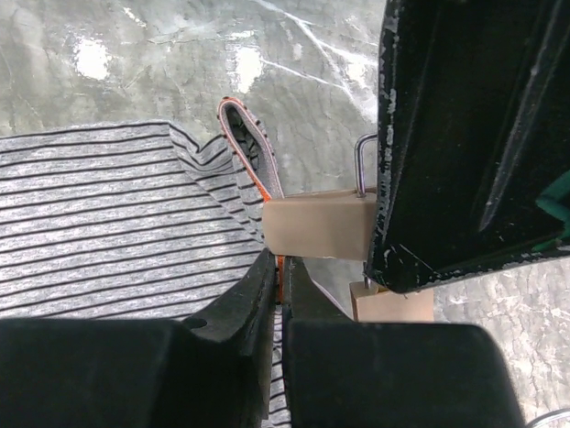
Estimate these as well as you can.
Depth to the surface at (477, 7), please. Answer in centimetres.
Estimated at 6.0 cm.
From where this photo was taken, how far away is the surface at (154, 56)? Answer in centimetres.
About 17.7 cm.
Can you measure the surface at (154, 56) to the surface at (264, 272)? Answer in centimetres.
Straight line: 12.9 cm.
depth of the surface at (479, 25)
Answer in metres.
About 0.061 m from the camera.
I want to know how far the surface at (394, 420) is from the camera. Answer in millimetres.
Roughly 29 mm.
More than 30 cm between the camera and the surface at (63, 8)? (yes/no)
No.
